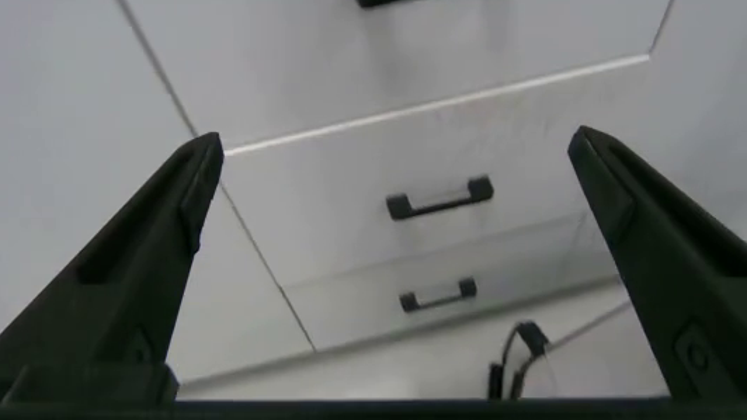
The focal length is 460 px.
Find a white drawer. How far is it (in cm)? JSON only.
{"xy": [288, 62], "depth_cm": 31.7}
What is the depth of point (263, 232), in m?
0.432
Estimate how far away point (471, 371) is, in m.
0.702
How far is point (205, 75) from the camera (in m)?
0.310
